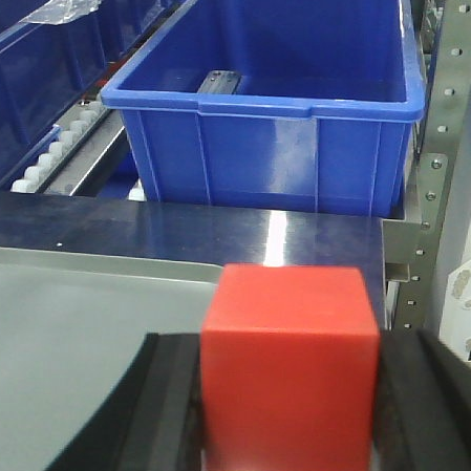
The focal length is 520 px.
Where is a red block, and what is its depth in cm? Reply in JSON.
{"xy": [292, 337], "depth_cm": 9.9}
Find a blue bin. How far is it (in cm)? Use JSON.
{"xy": [311, 133], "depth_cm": 55.8}
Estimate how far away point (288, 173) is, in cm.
59.6
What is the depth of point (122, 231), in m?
0.576
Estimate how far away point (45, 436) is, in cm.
35.7
